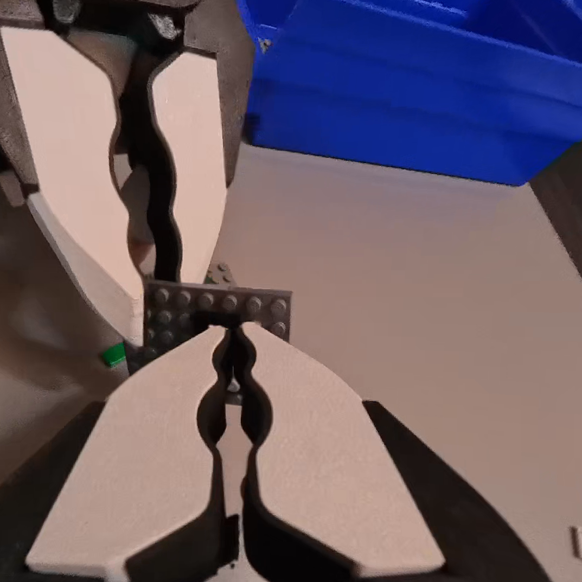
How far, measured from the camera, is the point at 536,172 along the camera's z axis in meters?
0.438

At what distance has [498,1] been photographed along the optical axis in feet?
1.657

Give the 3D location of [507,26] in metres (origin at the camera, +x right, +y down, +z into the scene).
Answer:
(0.197, -0.240, 0.493)

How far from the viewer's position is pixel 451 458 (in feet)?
0.762

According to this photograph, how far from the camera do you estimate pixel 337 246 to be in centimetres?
30.6

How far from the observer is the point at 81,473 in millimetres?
69

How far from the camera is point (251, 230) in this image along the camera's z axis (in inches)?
11.20

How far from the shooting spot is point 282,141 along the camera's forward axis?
1.127 feet

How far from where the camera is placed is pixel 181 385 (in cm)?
9.5

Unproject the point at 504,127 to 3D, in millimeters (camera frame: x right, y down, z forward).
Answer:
(155, -116, 381)

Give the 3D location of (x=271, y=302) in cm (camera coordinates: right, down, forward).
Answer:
(-0.8, 0.5, 14.1)

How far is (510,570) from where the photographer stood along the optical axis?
6.2 centimetres
